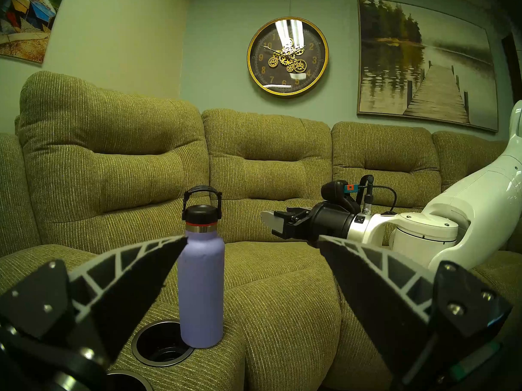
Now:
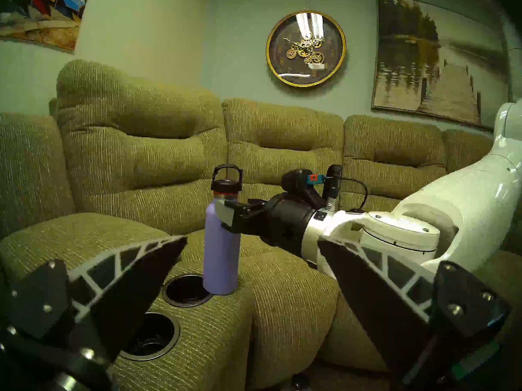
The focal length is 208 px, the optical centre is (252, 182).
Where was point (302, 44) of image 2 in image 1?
[284, 52]
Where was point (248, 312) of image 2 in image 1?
[239, 365]
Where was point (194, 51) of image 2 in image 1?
[172, 62]
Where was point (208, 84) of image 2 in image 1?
[188, 95]
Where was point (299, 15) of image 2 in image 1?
[278, 23]
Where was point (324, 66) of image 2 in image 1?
[306, 73]
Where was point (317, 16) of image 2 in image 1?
[297, 23]
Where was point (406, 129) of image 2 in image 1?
[396, 134]
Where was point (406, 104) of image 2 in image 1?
[392, 108]
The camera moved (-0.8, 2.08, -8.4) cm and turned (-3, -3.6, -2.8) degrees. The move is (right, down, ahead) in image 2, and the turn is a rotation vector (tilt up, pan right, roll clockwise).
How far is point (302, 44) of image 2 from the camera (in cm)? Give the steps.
Match in image 1: (284, 52)
Lens distortion: too large to triangulate
Estimated depth ~ 146.9 cm
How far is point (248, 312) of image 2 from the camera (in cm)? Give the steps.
Match in image 1: (239, 365)
Lens distortion: too large to triangulate
Estimated depth ~ 43.7 cm
